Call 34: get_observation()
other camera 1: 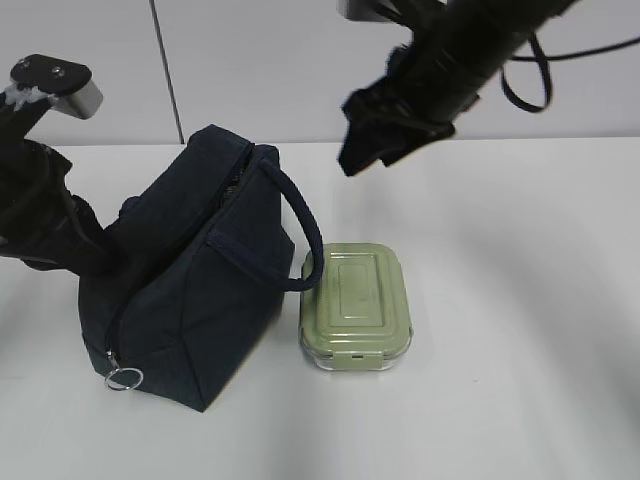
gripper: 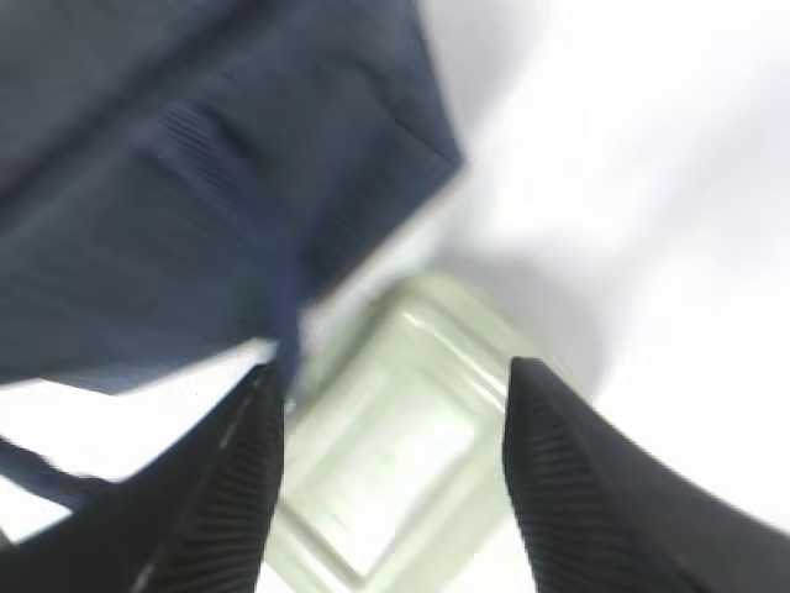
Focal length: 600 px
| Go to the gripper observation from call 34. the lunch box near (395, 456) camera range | 25.0 cm |
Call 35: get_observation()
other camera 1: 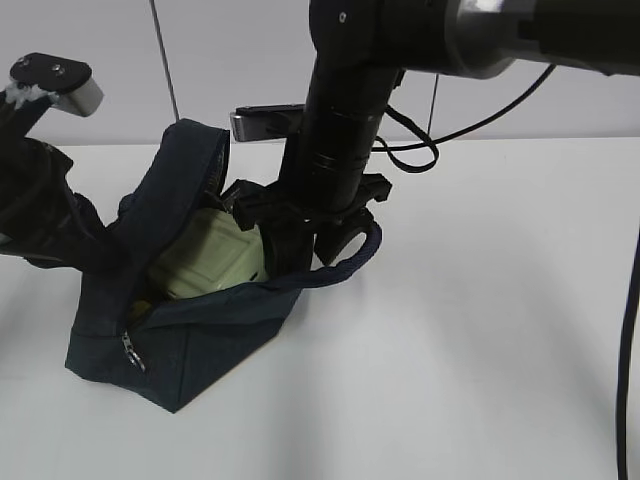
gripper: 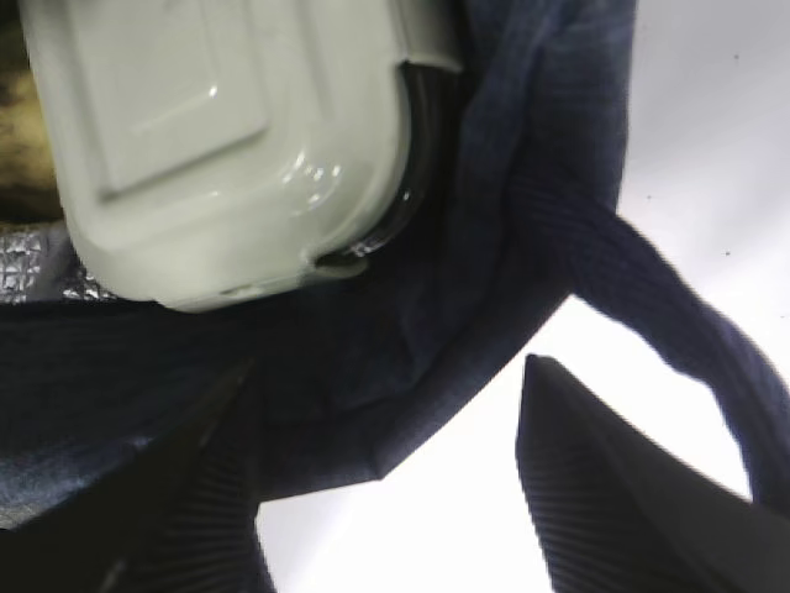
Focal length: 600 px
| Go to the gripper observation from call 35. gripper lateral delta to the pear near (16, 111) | Left 10.0 cm |
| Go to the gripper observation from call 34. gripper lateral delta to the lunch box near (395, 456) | Right 0.3 cm |
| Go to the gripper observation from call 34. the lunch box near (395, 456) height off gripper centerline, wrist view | Down 9.9 cm |
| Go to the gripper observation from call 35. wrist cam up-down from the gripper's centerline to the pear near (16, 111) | Up 4.5 cm |
